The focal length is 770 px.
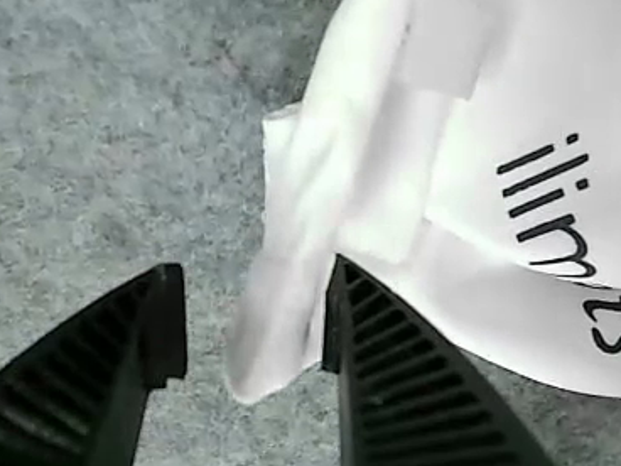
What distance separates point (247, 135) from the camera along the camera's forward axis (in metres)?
0.164

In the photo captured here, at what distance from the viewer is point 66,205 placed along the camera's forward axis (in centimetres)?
16.6

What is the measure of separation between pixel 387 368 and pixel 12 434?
48 mm

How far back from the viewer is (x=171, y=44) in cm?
14.8

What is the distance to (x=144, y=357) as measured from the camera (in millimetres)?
116

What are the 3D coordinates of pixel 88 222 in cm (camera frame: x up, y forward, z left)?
(0.2, 16.9, 5.0)

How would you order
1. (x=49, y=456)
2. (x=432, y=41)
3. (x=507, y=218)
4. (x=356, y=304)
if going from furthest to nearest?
(x=507, y=218)
(x=432, y=41)
(x=356, y=304)
(x=49, y=456)

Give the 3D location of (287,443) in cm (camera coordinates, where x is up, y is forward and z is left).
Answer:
(-5.9, 22.5, 0.7)

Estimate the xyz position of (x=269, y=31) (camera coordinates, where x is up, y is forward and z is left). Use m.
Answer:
(0.040, 0.151, 0.008)

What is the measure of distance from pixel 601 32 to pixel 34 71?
11.4cm

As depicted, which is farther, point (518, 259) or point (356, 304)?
point (518, 259)

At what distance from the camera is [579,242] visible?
18.7cm

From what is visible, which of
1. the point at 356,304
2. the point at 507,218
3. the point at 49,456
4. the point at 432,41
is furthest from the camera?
the point at 507,218

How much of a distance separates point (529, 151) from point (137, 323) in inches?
3.91

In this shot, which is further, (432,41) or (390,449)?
(432,41)

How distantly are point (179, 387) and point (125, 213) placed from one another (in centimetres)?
5.8

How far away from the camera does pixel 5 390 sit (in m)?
0.095

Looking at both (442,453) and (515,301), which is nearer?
(442,453)

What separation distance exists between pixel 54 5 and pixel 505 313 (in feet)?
0.401

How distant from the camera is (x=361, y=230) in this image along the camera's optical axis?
6.59 inches

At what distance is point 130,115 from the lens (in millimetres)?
156

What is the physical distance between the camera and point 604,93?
0.554 feet
